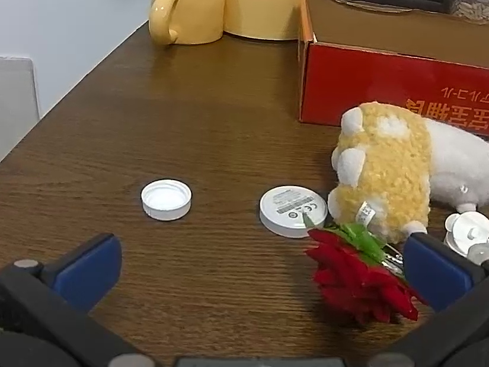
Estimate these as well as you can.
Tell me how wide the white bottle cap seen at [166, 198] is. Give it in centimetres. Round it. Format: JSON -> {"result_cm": 3}
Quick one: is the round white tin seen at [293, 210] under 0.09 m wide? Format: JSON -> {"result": true}
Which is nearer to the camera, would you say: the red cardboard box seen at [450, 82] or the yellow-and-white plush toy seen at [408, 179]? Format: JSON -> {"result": "yellow-and-white plush toy"}
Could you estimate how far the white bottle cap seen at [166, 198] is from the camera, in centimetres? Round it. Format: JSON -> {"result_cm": 26}
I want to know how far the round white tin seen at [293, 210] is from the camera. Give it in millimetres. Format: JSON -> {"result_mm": 257}
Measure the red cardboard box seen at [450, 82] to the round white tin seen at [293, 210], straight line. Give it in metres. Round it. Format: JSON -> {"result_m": 0.19}
